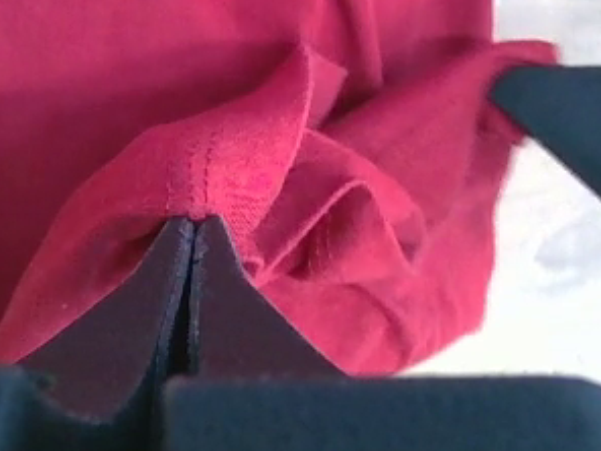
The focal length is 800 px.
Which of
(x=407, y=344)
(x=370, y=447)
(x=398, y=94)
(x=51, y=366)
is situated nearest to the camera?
(x=370, y=447)

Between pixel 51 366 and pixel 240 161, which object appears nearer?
pixel 51 366

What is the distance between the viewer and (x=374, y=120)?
0.251m

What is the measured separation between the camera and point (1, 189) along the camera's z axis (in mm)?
200

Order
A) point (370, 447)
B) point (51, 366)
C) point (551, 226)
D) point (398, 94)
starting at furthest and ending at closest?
point (551, 226), point (398, 94), point (51, 366), point (370, 447)

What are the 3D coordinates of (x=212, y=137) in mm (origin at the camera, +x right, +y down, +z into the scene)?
(-20, -20, 175)

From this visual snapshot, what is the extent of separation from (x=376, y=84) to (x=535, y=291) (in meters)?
0.176

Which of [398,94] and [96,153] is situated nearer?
[96,153]

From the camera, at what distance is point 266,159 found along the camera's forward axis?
0.579ft

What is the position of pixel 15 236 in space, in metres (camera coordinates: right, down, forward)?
(-0.075, 0.003, 0.205)

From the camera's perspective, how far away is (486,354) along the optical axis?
1.275 feet

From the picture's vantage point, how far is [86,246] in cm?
16.4

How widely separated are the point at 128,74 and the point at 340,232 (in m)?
0.072

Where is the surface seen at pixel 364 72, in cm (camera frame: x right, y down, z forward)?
(2.2, -5.2, 26.9)

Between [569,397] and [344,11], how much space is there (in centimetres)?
23.9

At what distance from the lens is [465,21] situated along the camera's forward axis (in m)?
0.304

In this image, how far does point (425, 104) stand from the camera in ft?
0.832

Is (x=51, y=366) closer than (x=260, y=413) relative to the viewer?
No

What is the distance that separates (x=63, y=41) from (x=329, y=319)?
0.119 metres

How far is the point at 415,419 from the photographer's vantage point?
0.034 meters

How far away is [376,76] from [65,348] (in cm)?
20.3

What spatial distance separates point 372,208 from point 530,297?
0.702 feet

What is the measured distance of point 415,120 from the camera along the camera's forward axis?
25.2 centimetres
